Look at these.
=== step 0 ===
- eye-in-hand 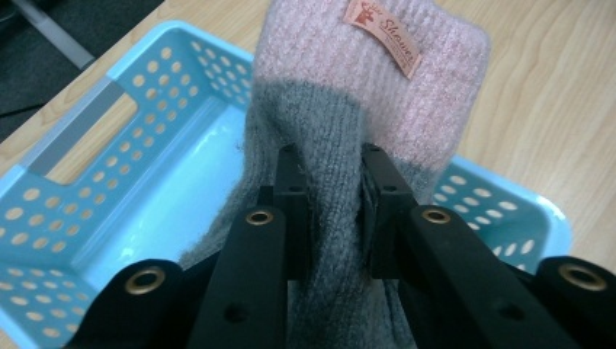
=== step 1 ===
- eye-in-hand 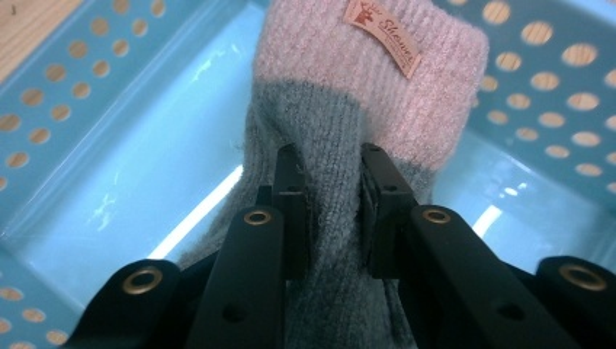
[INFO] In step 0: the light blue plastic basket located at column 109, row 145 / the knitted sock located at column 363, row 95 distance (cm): 21
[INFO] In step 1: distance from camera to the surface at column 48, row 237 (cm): 16
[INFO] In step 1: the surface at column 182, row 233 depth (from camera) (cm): 17
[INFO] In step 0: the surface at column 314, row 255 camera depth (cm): 9
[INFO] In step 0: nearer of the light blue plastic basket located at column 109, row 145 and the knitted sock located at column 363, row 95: knitted sock
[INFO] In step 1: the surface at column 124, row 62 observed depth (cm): 16
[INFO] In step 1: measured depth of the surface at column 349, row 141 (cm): 9
